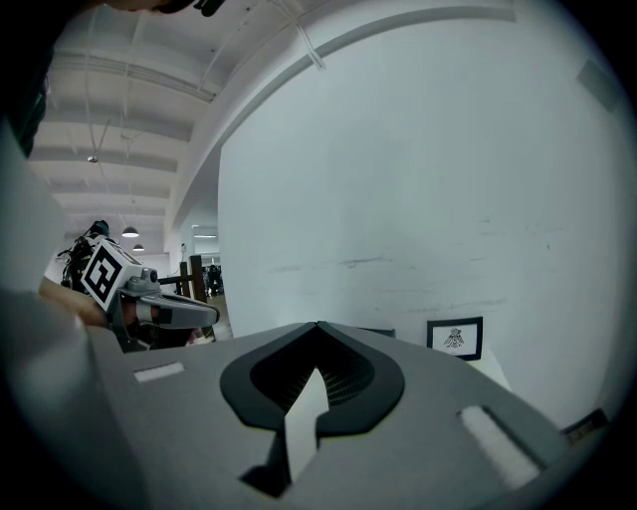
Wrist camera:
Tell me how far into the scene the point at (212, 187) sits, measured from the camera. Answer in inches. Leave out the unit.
68
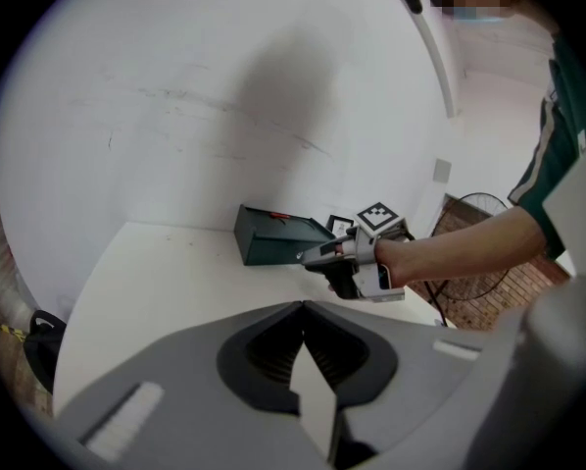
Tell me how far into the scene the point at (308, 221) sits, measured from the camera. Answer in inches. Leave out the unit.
19
